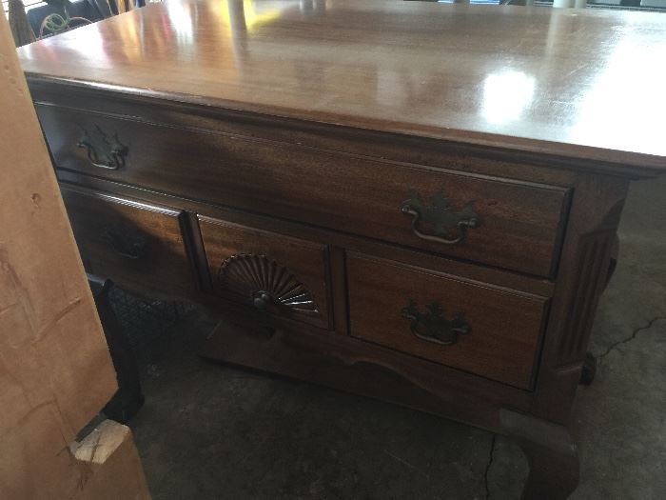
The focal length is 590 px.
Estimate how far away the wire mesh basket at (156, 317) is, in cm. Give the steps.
Endpoints: (109, 293), (193, 310)
Physical span ≈ 21.4 cm
Apparent span = √((193 − 109)² + (310 − 293)²) = 86 px
Depth = focal length × physical span / apparent span = 590 × 21.4 / 86 = 146.8 cm
